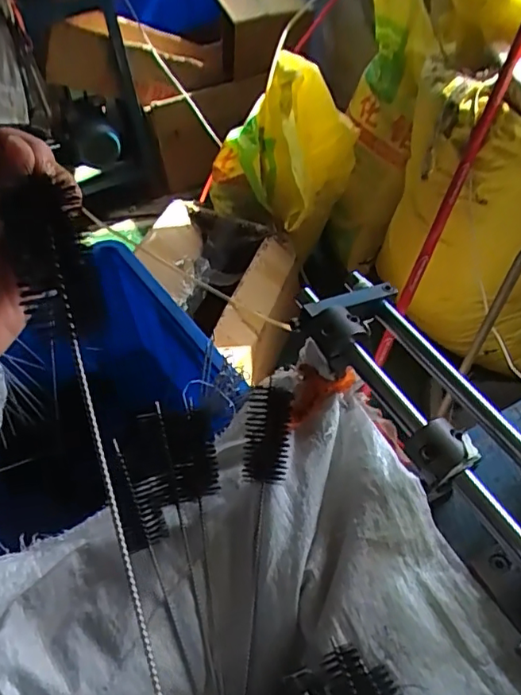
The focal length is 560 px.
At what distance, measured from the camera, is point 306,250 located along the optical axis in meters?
1.67

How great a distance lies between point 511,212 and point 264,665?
95.2 centimetres

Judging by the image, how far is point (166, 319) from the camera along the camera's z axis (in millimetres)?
789

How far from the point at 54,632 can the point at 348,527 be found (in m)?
0.23

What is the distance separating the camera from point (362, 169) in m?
1.47

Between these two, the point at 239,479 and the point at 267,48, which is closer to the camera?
the point at 239,479

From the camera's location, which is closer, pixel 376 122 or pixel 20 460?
pixel 20 460

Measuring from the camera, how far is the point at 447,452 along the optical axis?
35.8 cm

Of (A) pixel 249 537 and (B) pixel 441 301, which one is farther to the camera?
(B) pixel 441 301

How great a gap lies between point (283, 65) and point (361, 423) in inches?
46.06

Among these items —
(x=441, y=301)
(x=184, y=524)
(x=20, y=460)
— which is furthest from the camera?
(x=441, y=301)

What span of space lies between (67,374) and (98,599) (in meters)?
0.48

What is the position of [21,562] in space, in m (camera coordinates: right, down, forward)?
(-0.212, 0.191, 0.494)

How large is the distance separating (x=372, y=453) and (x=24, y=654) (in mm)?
294

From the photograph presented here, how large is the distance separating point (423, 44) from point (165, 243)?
2.488 ft

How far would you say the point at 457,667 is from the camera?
0.38 metres

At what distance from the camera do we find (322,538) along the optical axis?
0.42 metres

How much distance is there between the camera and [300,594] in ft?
1.34

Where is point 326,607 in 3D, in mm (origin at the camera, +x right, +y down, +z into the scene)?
(47, 186, 396)

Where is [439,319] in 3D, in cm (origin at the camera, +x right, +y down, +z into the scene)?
(41.5, -6.5, 128.6)

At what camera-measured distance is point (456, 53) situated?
1132 millimetres

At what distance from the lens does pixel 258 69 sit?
206.6 centimetres

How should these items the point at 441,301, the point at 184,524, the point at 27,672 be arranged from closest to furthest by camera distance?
the point at 27,672, the point at 184,524, the point at 441,301
